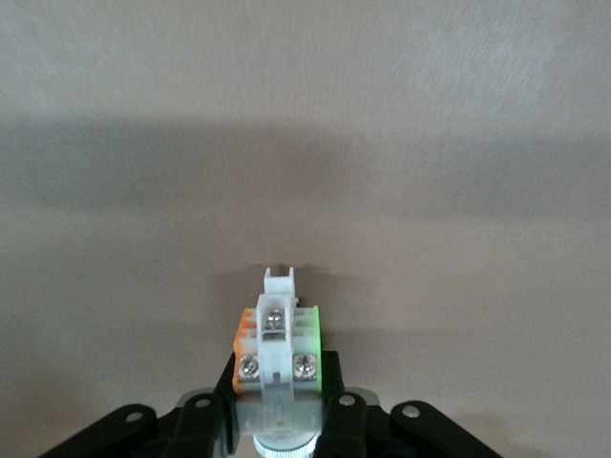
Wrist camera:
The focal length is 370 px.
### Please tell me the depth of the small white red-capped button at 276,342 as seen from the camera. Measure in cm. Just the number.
12.3

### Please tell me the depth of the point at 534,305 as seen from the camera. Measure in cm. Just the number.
15.7

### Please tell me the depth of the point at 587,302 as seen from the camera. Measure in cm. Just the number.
15.6

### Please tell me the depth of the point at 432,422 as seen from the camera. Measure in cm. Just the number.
10.4

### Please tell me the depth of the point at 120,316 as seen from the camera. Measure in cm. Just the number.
15.6

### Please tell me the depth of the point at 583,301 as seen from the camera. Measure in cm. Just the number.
15.6

